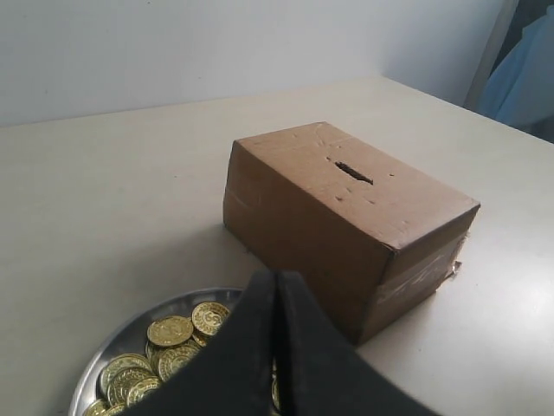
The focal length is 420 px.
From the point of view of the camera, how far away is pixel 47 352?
0.31 metres

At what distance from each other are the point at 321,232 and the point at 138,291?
0.17 m

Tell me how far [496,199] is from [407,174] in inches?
11.02

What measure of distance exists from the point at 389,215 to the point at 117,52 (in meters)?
0.50

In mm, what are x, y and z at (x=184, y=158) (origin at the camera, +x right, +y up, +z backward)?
(-124, 42, -584)

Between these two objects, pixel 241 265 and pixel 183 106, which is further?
pixel 183 106

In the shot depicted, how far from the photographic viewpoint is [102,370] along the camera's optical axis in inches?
11.47

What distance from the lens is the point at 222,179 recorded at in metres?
0.55

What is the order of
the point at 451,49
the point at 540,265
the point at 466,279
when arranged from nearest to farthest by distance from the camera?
the point at 466,279 → the point at 540,265 → the point at 451,49

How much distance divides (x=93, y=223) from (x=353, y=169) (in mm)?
270

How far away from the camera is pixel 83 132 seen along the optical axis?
1.998ft

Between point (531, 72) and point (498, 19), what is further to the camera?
point (531, 72)

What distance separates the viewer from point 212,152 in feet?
2.00

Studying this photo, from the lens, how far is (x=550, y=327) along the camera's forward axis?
1.329 feet

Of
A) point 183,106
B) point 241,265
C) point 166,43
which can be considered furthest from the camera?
point 183,106

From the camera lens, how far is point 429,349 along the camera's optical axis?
1.190 feet

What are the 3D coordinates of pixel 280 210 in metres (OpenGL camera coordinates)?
(0.005, -0.019, -0.378)

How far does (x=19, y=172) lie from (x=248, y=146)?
292 mm

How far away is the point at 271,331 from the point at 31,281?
0.35 metres

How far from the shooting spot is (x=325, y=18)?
867 millimetres

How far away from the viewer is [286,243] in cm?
38.3

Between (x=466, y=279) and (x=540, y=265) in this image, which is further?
(x=540, y=265)

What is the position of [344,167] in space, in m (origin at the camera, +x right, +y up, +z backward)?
(0.064, 0.019, -0.396)
